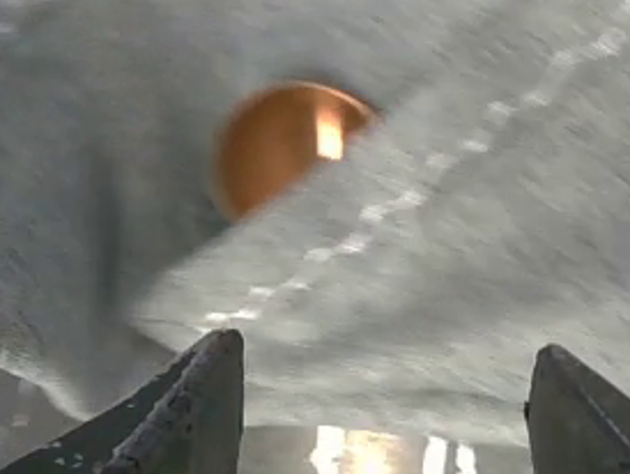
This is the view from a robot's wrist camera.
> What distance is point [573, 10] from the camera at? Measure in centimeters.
23.9 cm, roughly.
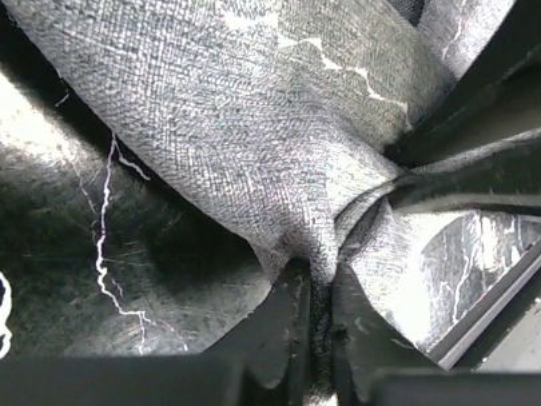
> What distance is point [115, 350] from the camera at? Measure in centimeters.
14.8 cm, roughly.
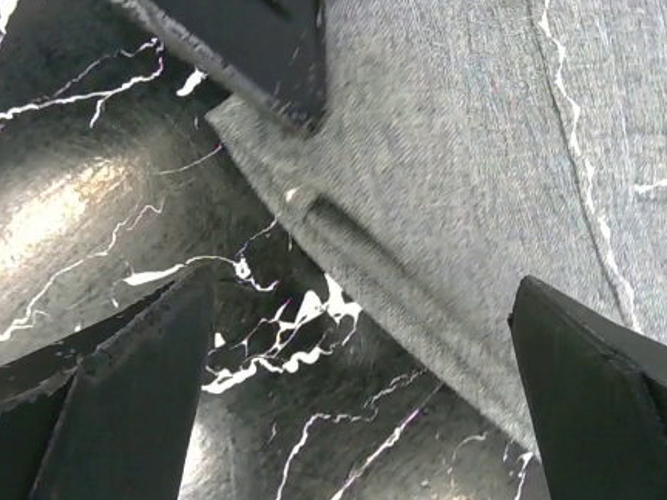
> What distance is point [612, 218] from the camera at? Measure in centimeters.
22.2 cm, roughly.
